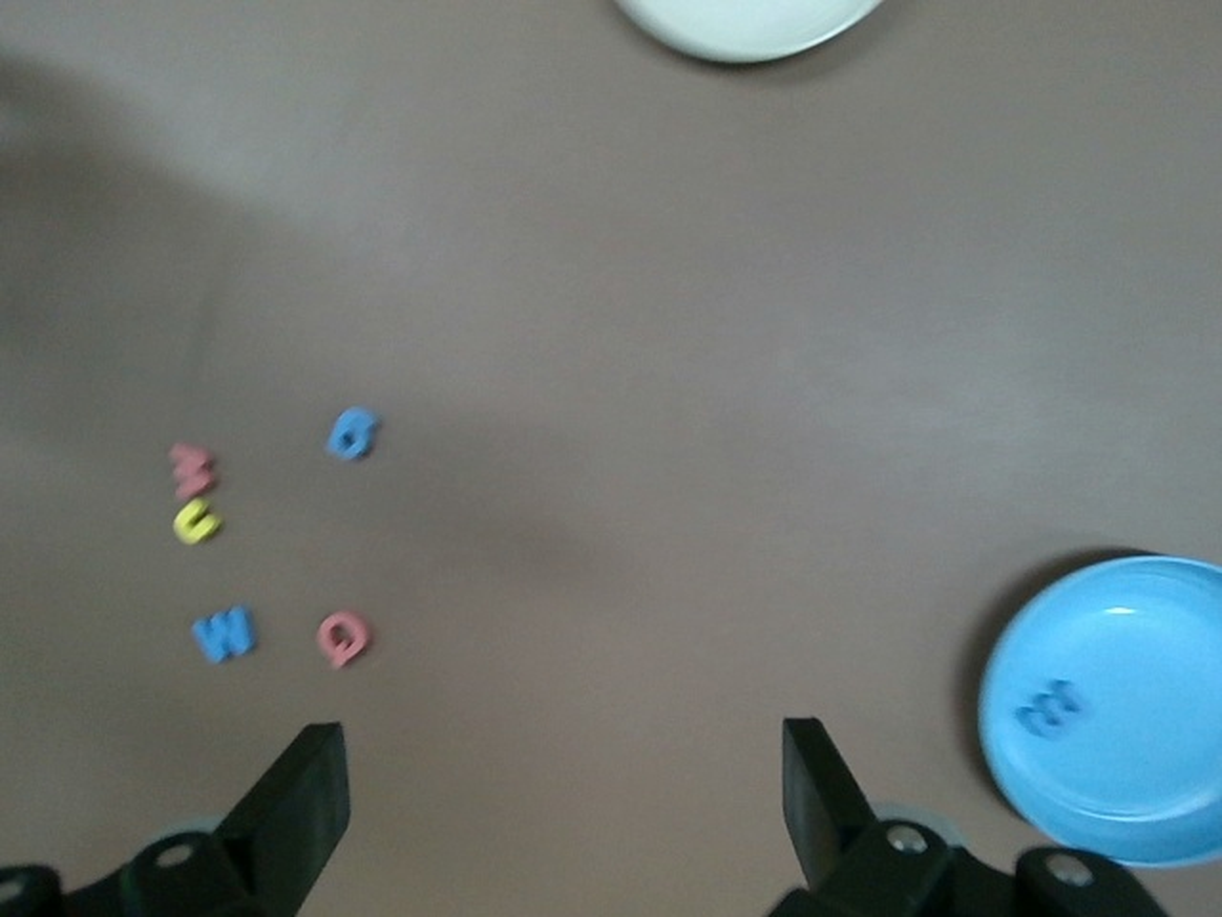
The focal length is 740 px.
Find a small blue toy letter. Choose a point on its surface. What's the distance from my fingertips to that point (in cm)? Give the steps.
Where the fingertips would meet: pixel (566, 730), depth ≈ 16.4 cm
Small blue toy letter: pixel (222, 635), depth ≈ 51.7 cm
Forward = object depth - fingertip depth = 51.7 - 16.4 = 35.3 cm
Right of the fingertips ≈ -26.6 cm
Down from the fingertips ≈ 6.2 cm
Distance = √(forward² + right² + down²) = √(35.3² + (-26.6)² + 6.2²) = 44.6 cm
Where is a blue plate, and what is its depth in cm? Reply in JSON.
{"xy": [1100, 692], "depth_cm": 46.6}
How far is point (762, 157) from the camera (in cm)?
46.4
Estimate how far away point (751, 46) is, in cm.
44.5
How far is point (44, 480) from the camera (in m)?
0.528
